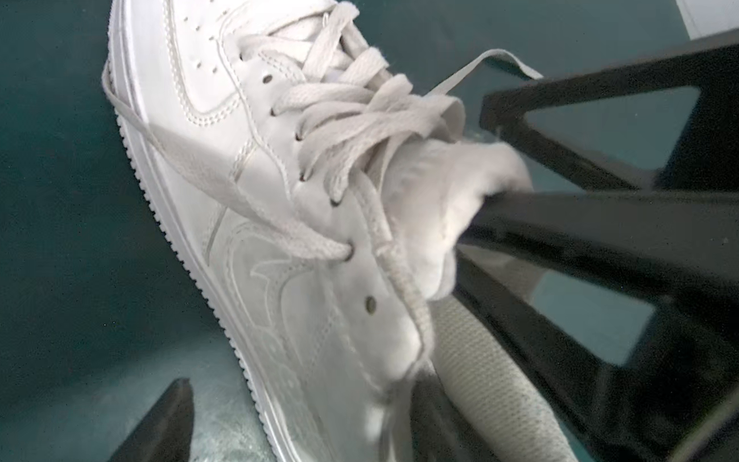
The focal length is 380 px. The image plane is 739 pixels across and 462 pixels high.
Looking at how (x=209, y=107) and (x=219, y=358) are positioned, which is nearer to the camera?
(x=209, y=107)

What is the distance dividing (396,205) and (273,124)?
0.051m

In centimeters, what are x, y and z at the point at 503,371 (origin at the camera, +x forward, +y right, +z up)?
(9.8, 3.0, -3.0)

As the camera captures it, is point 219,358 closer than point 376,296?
No

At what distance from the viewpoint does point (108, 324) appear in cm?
14.2

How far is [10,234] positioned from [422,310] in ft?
0.500

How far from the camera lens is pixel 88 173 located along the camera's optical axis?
0.142 metres

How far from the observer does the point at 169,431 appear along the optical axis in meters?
0.070

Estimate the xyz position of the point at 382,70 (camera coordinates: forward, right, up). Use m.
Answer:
(0.139, 0.004, 0.056)

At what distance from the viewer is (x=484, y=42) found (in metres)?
0.289

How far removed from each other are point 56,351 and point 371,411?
0.123m

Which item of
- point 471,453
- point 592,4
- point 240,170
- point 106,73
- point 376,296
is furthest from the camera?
point 592,4

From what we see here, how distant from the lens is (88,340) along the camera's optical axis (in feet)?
0.453

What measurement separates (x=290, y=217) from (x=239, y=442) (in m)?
0.111

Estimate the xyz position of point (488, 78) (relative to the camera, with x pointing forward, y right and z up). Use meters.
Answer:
(0.286, 0.084, 0.105)

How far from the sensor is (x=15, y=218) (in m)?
0.127

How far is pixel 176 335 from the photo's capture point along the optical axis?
0.512 feet

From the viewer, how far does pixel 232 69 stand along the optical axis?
127 mm

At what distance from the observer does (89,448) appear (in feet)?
0.446

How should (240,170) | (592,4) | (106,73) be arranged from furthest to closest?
1. (592,4)
2. (106,73)
3. (240,170)

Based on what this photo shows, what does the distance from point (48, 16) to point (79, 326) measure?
12.4 centimetres

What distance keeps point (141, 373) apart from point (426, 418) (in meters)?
0.125

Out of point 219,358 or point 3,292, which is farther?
point 219,358
